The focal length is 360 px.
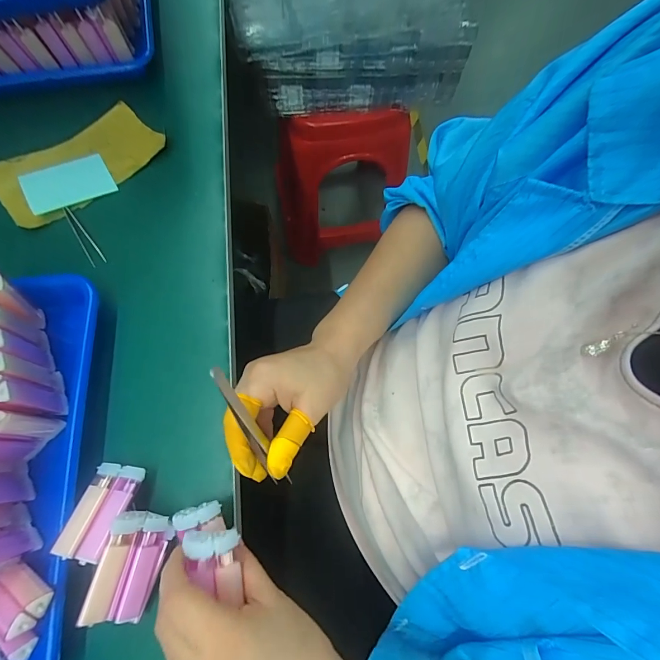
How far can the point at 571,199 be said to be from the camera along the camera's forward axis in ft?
0.609

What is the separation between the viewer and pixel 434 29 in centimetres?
66.9

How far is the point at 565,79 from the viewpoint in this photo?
0.735 feet

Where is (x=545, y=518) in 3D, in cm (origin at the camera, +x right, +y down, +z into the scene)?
(10.7, 9.5, 17.6)

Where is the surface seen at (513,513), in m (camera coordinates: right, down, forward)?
(0.097, 0.098, 0.188)

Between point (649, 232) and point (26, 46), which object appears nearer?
point (649, 232)

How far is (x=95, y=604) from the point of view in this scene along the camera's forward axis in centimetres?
22.6

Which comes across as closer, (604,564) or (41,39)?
(604,564)

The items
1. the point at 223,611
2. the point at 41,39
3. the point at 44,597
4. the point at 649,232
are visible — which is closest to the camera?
the point at 649,232

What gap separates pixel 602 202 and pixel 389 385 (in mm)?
202

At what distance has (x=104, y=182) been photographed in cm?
39.2

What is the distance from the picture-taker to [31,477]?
0.290 m

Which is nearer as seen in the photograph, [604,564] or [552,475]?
[604,564]

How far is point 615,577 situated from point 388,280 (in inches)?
9.92

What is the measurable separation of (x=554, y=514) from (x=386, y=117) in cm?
83.9

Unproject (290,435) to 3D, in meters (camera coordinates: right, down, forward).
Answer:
(-0.029, 0.077, 0.257)

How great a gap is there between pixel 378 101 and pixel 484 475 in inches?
31.33

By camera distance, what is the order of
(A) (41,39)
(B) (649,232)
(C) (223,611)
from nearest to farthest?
(B) (649,232) → (C) (223,611) → (A) (41,39)

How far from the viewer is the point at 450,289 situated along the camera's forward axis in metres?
0.251

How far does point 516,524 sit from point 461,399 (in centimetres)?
7.6

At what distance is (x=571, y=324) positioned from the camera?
18.6cm

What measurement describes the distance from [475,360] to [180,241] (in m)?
0.302

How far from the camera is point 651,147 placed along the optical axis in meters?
0.168
